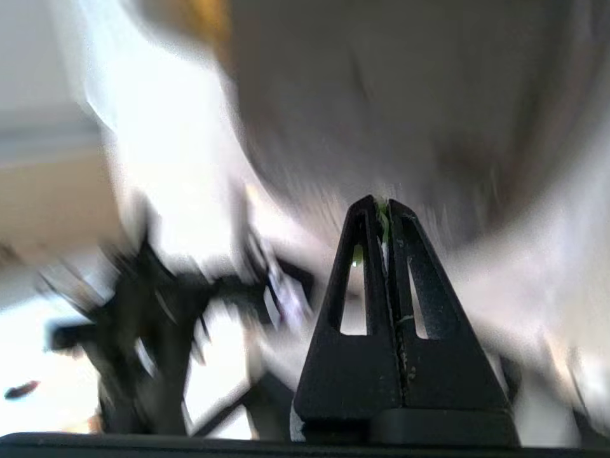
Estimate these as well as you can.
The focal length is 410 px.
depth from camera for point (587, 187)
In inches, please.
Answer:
Close to 13.3 inches.
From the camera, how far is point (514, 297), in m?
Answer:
Roughly 0.417 metres.
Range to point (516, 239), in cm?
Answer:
39.2 centimetres or so.
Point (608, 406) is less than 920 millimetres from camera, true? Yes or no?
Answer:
Yes
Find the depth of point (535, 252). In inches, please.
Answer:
15.2 inches.
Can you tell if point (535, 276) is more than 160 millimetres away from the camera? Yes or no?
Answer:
Yes
